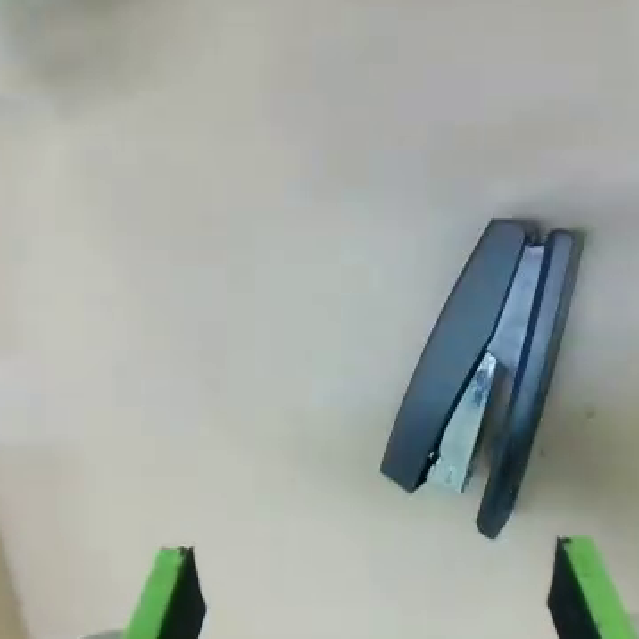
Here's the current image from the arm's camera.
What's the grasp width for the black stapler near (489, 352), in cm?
4.8 centimeters
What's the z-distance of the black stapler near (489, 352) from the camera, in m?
0.236 meters
